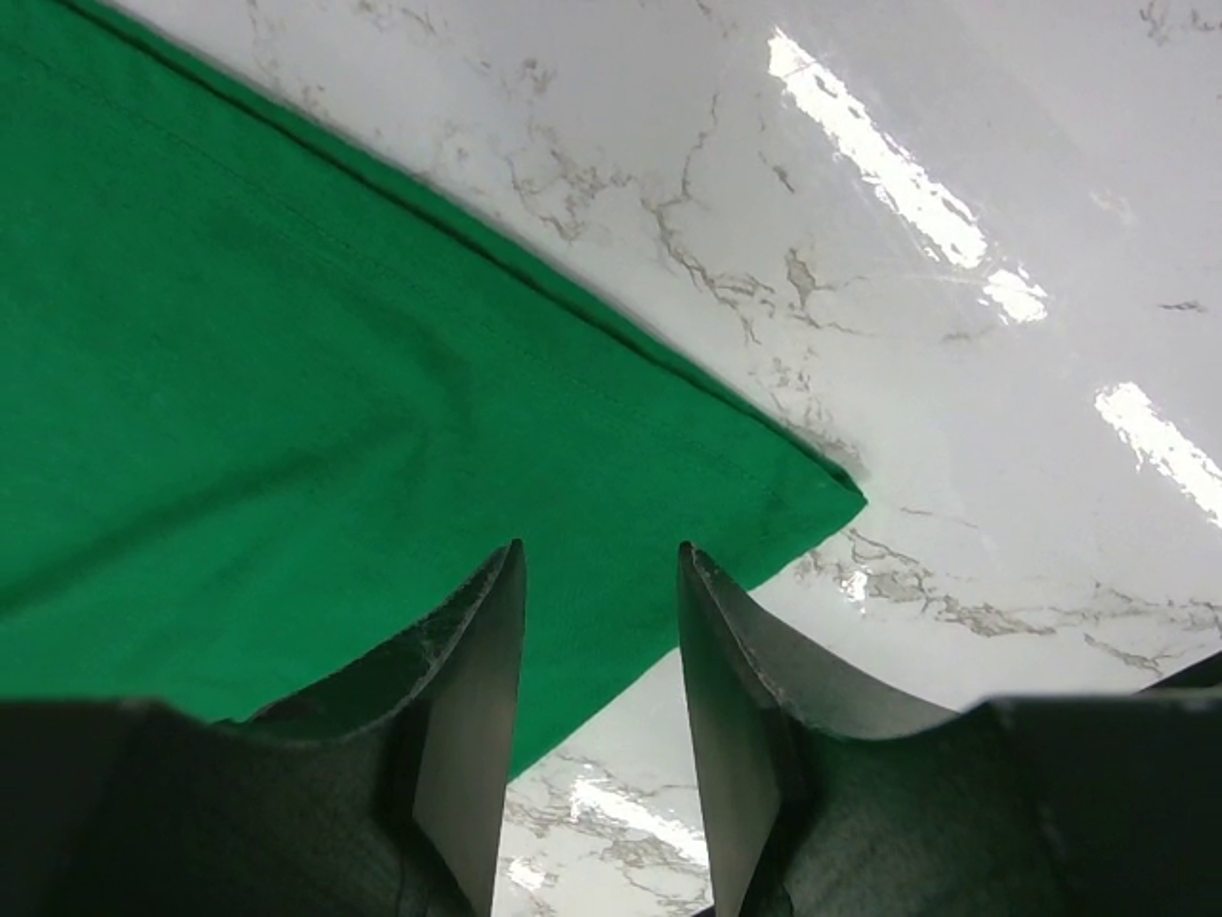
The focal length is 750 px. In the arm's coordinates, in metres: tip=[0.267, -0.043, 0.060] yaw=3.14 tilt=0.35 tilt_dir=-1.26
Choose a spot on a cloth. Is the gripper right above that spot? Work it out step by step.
Cloth: pixel (294, 390)
Where the gripper would land: (620, 442)
Error right in the picture ≈ -0.084 m
Error up in the picture ≈ 0.012 m
Picture right, in the arm's axes = (cos(yaw), sin(yaw)) = (cos(3.14), sin(3.14)) = (-1.000, 0.002)
Picture up, in the arm's axes = (-sin(yaw), cos(yaw)) = (-0.002, -1.000)
Move = error right × picture right + error up × picture up = -0.084 × (-1.000, 0.002) + 0.012 × (-0.002, -1.000) = (0.084, -0.012) m
New position = tip + move = (0.267, -0.043) + (0.084, -0.012) = (0.351, -0.055) m
Length of the move = √(0.084² + (-0.012)²) = 0.085 m
Lined up (within 0.02 m)? 0.085 ≥ 0.02, so no
